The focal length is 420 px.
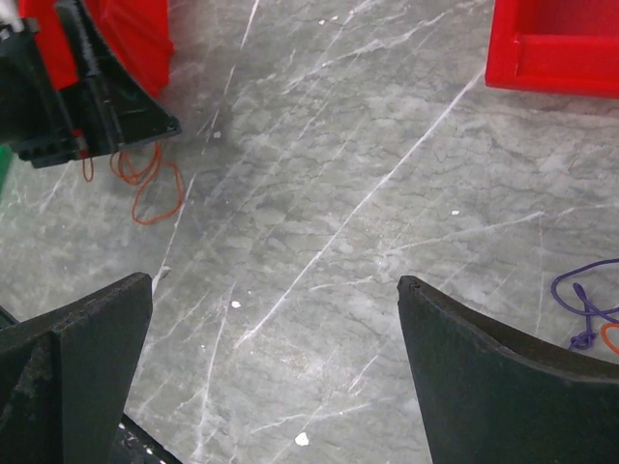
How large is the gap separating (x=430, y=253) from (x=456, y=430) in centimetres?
17.6

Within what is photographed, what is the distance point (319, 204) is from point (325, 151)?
0.04 m

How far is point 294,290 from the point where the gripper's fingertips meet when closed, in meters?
0.16

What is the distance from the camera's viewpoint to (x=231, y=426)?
1.018ft

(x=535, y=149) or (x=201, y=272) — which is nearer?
(x=535, y=149)

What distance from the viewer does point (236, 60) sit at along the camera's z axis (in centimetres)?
35.3

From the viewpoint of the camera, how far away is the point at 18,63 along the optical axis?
0.26 m

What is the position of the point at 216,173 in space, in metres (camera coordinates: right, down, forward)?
(-0.078, -0.049, 0.347)

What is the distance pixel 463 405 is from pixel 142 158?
0.37 meters

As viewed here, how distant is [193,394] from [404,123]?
0.849 feet

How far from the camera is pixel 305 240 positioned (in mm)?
304

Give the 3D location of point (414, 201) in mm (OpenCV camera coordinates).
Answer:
(67, -20, 275)

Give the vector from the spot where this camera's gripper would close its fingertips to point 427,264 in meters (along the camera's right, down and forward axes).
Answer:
(0.086, 0.002, 0.118)

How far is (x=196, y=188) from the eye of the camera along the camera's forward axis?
354 millimetres

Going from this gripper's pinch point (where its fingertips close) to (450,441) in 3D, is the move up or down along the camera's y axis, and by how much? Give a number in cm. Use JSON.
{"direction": "down", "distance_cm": 3.3}

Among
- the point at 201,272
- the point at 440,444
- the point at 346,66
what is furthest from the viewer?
the point at 201,272

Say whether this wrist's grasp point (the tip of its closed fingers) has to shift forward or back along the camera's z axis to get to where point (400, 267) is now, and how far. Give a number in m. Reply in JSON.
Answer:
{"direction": "forward", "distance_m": 0.124}

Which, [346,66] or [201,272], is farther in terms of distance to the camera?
[201,272]

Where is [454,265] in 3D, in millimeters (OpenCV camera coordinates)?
(88, 20, 260)

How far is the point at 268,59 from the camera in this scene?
33.9 cm

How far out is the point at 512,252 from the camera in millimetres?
247

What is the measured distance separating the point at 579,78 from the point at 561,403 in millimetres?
209

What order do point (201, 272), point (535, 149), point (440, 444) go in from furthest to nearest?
point (201, 272) → point (535, 149) → point (440, 444)

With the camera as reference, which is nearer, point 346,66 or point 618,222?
point 618,222

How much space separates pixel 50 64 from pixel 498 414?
0.31 metres

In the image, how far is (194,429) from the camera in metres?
0.32

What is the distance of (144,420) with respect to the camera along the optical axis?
0.35 m
